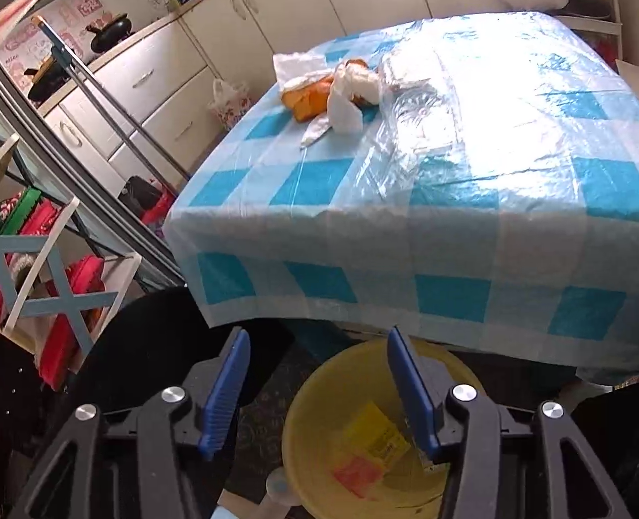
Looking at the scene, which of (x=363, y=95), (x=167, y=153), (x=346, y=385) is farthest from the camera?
(x=167, y=153)

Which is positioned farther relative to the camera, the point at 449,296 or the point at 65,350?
the point at 65,350

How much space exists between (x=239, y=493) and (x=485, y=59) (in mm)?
826

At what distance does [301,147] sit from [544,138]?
21.4 centimetres

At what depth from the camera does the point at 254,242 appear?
25.7cm

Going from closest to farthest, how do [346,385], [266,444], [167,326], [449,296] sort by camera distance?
1. [449,296]
2. [167,326]
3. [346,385]
4. [266,444]

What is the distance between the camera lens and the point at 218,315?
319 millimetres

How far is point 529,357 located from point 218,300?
31.1 centimetres

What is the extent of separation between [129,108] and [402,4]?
3.869ft

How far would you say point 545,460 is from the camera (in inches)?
1.81

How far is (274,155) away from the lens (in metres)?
0.295

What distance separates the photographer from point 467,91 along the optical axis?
24.1cm

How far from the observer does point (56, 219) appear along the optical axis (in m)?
0.397

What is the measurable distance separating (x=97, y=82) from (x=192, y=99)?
2.712ft

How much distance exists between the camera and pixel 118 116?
972 millimetres

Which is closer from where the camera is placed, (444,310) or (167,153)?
(444,310)

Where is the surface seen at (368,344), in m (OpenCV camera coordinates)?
(0.053, 0.093, 0.329)

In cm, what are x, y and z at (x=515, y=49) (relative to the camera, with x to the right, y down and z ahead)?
(24.4, -26.1, 26.2)

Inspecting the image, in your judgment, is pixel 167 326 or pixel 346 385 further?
pixel 346 385

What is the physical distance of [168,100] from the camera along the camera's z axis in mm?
1181

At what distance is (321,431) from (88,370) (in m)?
0.281

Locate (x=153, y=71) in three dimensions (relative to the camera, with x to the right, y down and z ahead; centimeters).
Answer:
(-75.5, -85.8, 107.5)

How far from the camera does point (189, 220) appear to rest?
0.287 metres
